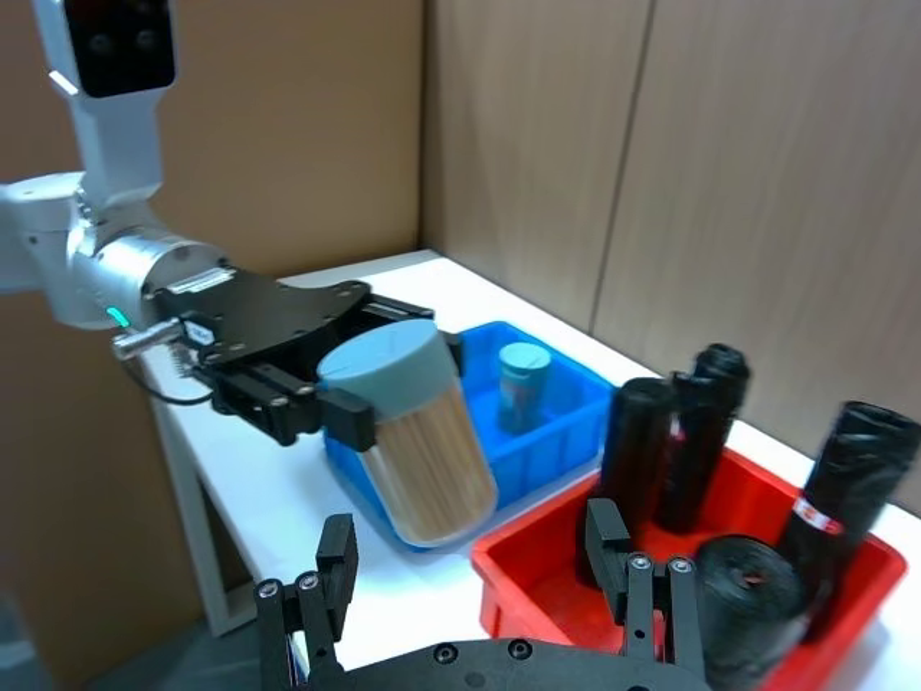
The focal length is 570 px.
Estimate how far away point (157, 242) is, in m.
0.286
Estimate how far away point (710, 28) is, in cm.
53.3
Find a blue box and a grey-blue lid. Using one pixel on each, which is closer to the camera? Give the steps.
Blue box: at (525, 461), depth ≈ 46.5 cm
Grey-blue lid: at (397, 366), depth ≈ 19.8 cm
Compare the depths: 19.8 < 46.5
Answer: grey-blue lid
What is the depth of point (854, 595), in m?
0.378
